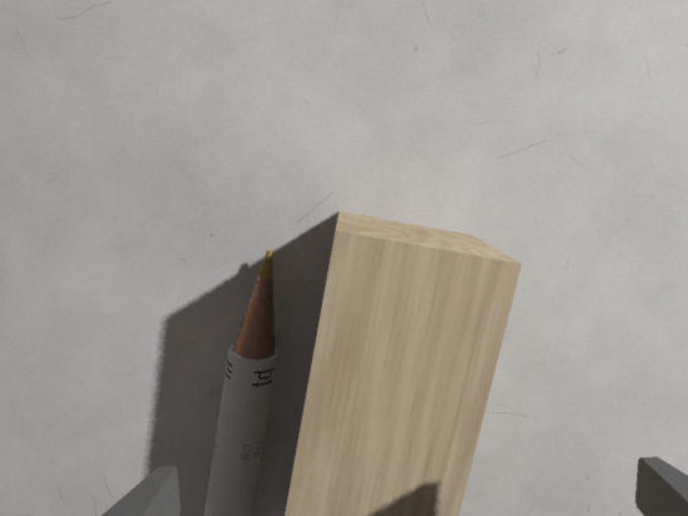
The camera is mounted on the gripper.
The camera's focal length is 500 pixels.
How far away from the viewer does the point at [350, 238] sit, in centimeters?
Approx. 14 centimeters
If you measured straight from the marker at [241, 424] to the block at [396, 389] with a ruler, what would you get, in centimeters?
Approx. 7 centimeters
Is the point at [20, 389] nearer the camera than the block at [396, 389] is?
No
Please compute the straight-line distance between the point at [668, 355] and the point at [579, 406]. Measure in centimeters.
Approx. 4 centimeters
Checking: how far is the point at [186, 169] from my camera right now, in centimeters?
Approx. 19 centimeters
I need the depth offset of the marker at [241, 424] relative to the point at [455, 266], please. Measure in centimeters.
Approx. 5 centimeters
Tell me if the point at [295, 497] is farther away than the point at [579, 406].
No
